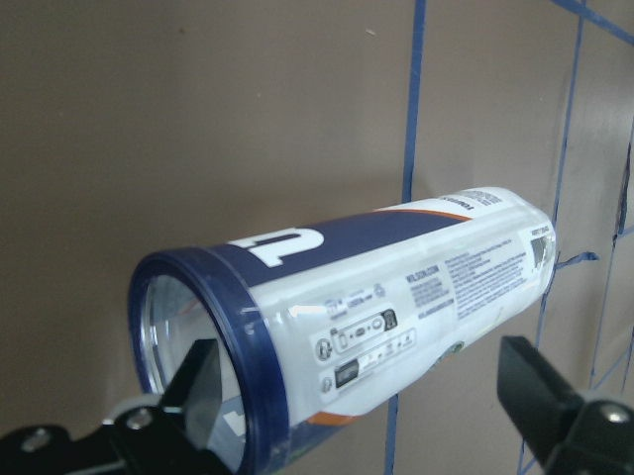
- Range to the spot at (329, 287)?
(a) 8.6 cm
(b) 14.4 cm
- b
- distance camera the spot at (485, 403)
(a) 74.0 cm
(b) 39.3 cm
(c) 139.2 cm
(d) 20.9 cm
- b
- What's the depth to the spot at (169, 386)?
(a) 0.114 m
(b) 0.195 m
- a
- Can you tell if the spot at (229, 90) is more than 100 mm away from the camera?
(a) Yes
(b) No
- a
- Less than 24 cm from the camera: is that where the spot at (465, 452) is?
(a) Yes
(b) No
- b
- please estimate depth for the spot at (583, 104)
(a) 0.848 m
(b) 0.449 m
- b
